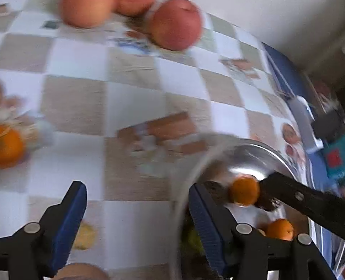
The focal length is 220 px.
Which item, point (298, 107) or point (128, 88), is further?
point (298, 107)

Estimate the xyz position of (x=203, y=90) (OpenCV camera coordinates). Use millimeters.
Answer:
(42, -64, 283)

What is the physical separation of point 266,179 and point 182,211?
75 mm

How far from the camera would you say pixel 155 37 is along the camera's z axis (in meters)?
0.279

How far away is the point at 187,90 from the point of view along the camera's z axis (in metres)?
0.269

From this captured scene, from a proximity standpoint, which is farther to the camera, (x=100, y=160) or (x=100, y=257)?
(x=100, y=160)

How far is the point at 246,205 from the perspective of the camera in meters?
0.228

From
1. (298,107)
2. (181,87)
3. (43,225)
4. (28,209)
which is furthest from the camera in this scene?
(298,107)

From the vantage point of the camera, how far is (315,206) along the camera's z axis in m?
0.121

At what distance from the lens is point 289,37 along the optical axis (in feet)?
1.623

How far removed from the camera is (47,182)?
159 millimetres

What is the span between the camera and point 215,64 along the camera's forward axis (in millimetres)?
339

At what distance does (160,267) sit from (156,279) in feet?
0.040

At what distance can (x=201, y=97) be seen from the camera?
0.274 meters

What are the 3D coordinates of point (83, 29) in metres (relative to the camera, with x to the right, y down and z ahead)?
(-0.112, -0.145, 0.241)

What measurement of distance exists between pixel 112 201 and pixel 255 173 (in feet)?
0.611

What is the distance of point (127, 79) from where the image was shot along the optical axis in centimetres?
23.3

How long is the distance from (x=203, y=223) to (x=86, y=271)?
0.119 m

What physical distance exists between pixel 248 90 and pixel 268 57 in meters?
0.188

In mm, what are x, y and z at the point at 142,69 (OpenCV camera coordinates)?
(-34, -85, 251)

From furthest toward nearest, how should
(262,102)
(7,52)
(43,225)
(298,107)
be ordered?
(298,107), (262,102), (7,52), (43,225)

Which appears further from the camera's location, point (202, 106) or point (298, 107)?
point (298, 107)

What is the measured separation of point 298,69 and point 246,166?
513mm
